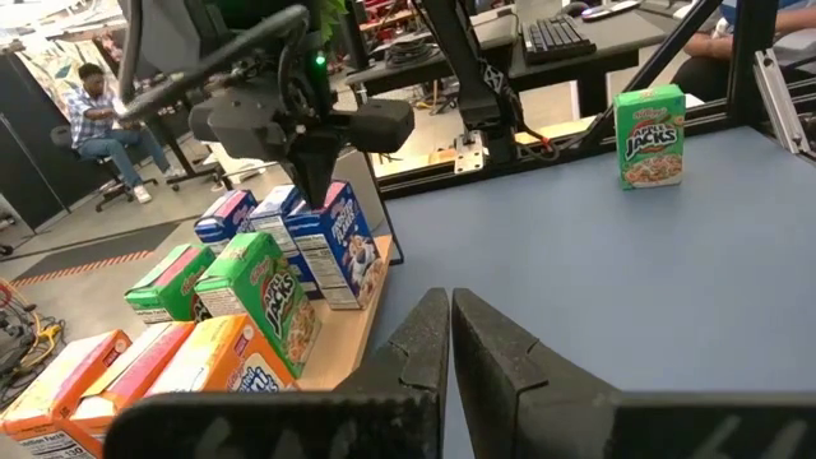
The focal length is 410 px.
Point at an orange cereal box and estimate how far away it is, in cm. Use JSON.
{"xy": [38, 426], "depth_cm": 25.1}
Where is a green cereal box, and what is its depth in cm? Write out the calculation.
Pixel: (650, 109)
Endpoints: (647, 89), (656, 185)
Size in pixels = sqrt((656 - 647)**2 + (185 - 89)**2) = 96 px
Real size ~ 12.6 cm
Distance = focal length * real size / size in pixels = 410 * 12.6 / 96 = 53.8 cm
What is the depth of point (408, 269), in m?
0.550
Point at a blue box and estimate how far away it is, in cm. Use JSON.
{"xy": [329, 231], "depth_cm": 40.4}
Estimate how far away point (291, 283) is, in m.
0.397
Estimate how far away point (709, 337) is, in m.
0.347
